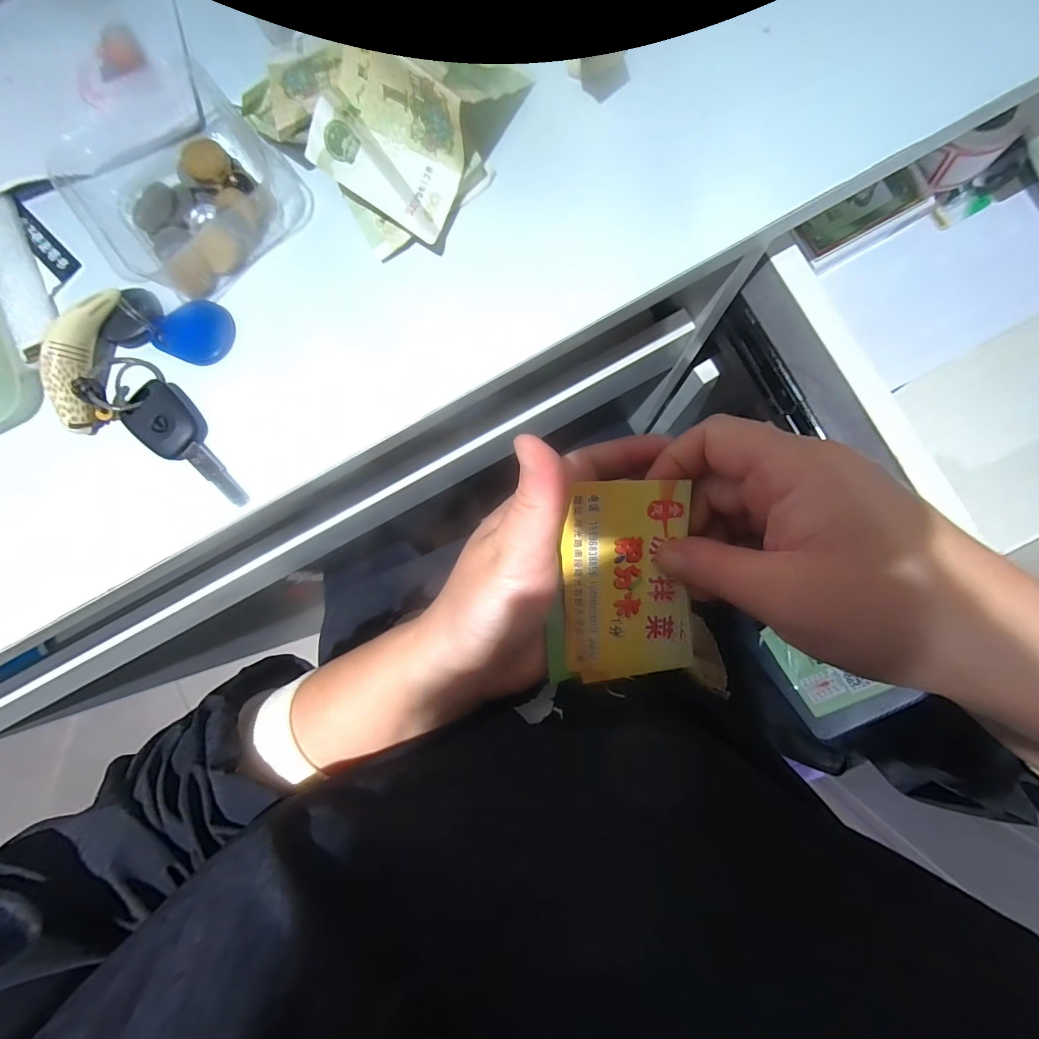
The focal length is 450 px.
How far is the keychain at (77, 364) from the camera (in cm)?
21.2
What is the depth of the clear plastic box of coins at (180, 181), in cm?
21.3
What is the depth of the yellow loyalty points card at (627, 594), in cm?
20.5
